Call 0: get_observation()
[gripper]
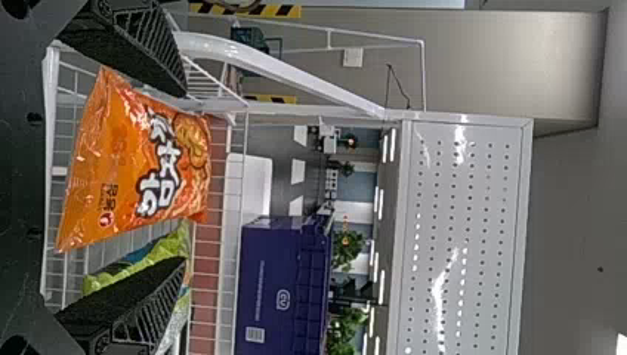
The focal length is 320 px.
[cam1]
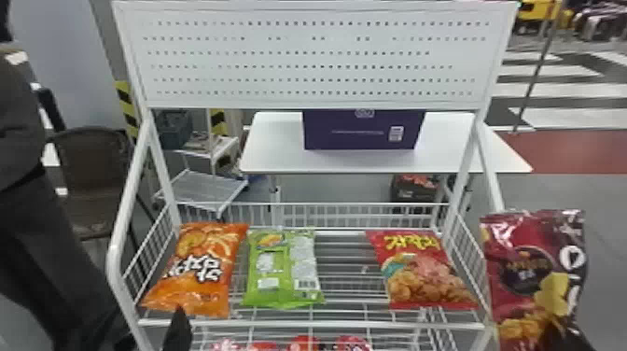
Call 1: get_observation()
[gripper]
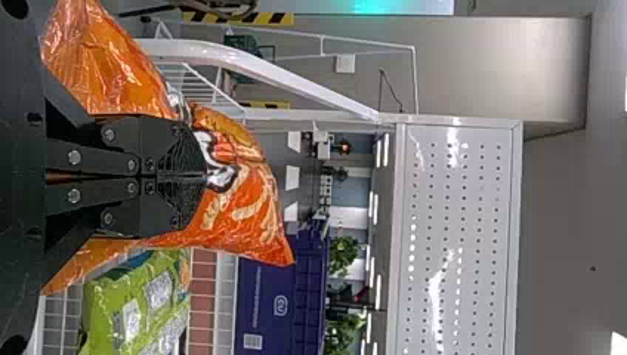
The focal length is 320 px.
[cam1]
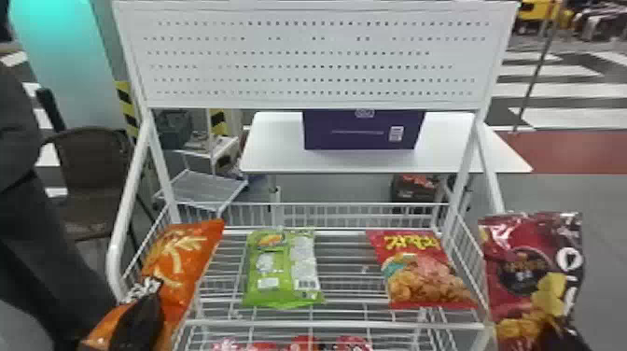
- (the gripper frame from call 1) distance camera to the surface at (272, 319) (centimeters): 112
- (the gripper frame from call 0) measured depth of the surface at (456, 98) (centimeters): 201
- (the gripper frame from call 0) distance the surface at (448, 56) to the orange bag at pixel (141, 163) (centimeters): 212
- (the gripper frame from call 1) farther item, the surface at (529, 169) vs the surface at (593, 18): surface at (529, 169)
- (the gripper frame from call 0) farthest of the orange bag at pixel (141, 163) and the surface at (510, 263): surface at (510, 263)
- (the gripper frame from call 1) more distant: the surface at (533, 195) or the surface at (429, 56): surface at (533, 195)
